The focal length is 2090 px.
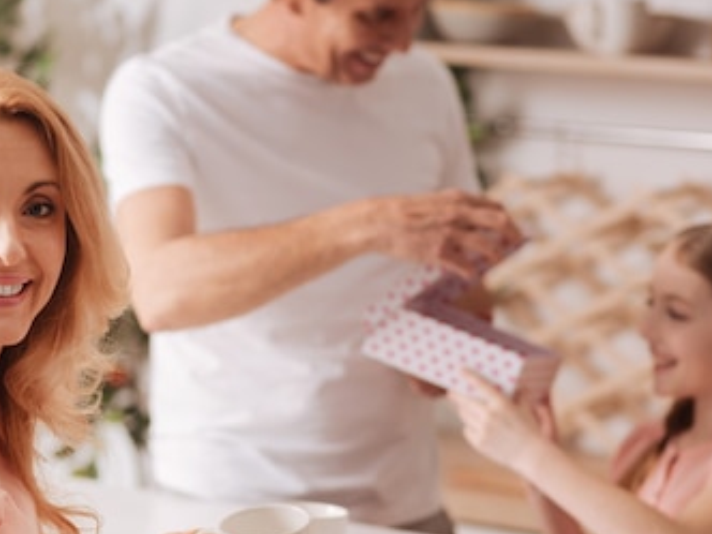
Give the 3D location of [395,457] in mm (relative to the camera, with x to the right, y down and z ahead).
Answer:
(48, 232, 2533)

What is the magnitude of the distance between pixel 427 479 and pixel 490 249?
421mm

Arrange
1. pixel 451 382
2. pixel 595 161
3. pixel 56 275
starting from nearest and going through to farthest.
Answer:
pixel 56 275 → pixel 451 382 → pixel 595 161

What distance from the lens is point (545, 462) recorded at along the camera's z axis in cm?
220

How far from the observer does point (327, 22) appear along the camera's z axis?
250cm

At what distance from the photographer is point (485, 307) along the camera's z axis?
263 cm

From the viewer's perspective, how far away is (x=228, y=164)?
8.28 feet

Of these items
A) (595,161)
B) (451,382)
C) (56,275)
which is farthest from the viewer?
(595,161)

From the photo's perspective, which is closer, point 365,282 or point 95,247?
point 95,247

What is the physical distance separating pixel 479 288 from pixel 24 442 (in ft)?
3.38

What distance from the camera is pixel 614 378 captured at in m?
3.61

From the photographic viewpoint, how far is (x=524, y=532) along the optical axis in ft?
10.9

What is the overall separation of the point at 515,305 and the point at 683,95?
0.48 m

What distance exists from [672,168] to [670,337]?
1.23 meters

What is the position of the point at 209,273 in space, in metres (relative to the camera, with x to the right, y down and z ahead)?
(-0.16, 0.01, 2.34)

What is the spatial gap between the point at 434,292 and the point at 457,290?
0.09ft

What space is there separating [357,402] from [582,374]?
1269 mm

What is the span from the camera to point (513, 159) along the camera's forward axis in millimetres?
3825

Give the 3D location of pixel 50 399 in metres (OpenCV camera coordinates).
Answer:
(-0.25, 0.11, 1.72)

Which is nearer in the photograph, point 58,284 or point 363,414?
point 58,284

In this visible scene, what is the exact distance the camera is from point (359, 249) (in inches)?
90.3

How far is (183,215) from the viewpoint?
94.8 inches
